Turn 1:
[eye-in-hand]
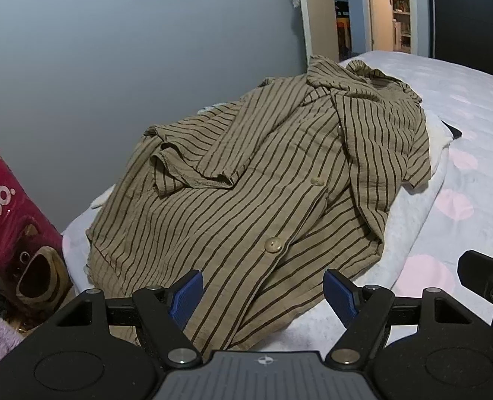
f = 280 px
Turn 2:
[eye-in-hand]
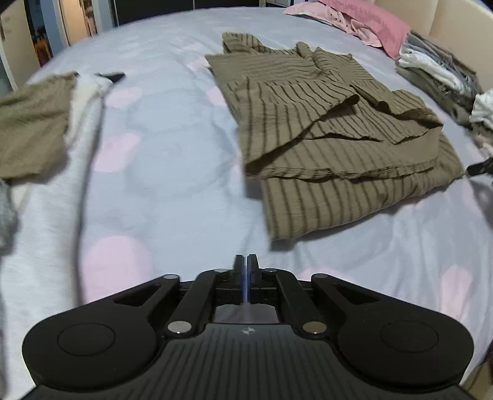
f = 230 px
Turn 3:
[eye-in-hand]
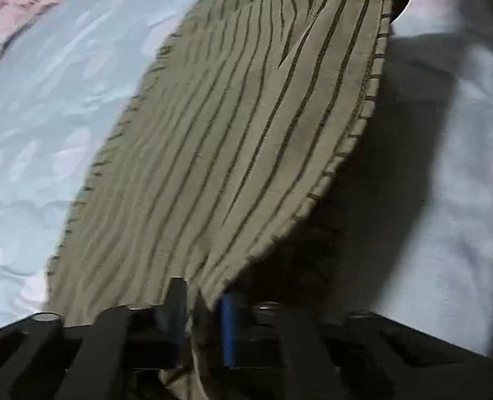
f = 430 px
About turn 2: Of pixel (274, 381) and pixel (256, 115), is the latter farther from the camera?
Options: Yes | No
Yes
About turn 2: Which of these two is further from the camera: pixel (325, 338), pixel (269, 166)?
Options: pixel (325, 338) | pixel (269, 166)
pixel (269, 166)
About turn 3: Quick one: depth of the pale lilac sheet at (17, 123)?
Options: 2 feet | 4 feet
2 feet
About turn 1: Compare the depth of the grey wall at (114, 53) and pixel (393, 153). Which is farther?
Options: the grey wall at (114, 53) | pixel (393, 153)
the grey wall at (114, 53)
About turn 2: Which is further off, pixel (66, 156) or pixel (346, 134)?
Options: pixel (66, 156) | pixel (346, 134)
pixel (346, 134)
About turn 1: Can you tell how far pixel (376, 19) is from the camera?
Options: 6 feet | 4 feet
6 feet
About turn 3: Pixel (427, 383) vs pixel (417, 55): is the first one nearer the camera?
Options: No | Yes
Yes
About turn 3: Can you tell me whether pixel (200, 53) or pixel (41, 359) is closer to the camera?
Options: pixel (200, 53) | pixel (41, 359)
pixel (41, 359)
